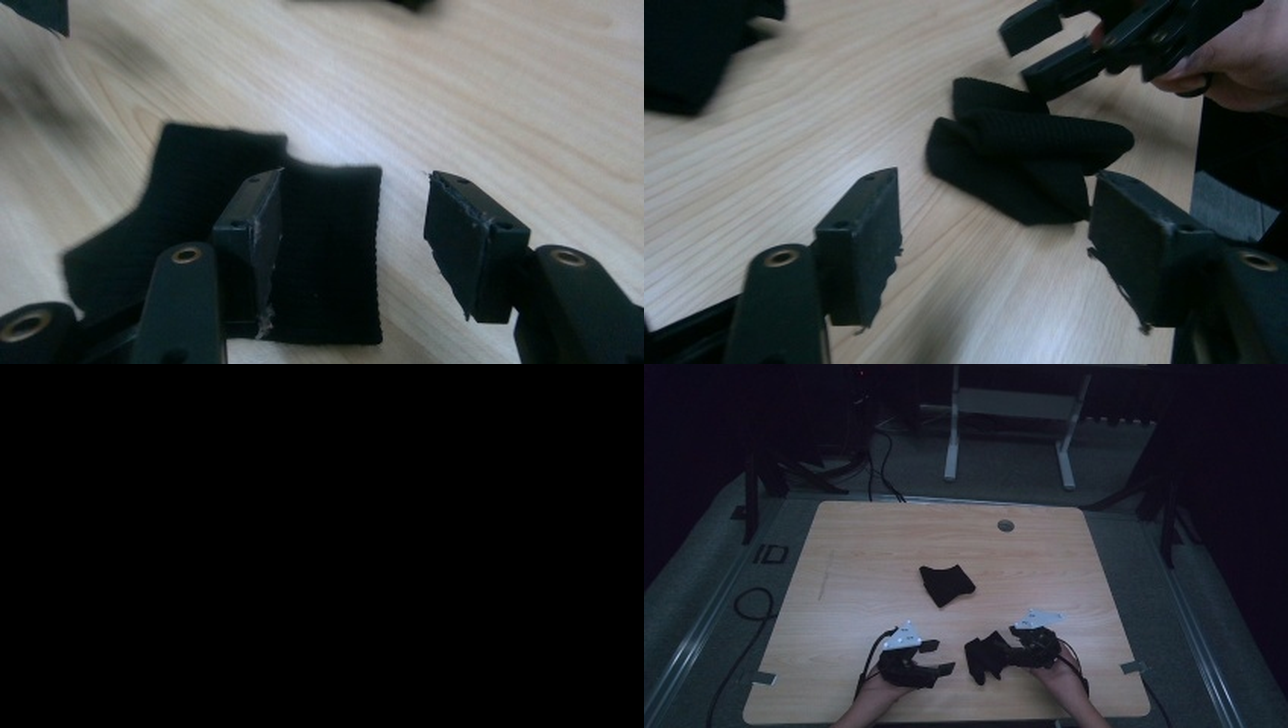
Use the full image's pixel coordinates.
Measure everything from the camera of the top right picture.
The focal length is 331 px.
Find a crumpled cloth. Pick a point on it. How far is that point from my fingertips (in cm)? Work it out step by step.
Where the fingertips would meet: at (994, 204), depth ≈ 11.4 cm
Crumpled cloth: at (1024, 163), depth ≈ 18.6 cm
Ahead = object depth - fingertip depth = 18.6 - 11.4 = 7.2 cm
Right of the fingertips ≈ 2.3 cm
Down from the fingertips ≈ -1.8 cm
Straight-line distance = sqrt(ahead^2 + right^2 + down^2) = sqrt(7.2^2 + 2.3^2 + (-1.8)^2) = 7.8 cm
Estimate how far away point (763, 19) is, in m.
0.218
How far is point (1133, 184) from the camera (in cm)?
8.9
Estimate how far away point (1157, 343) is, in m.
0.156
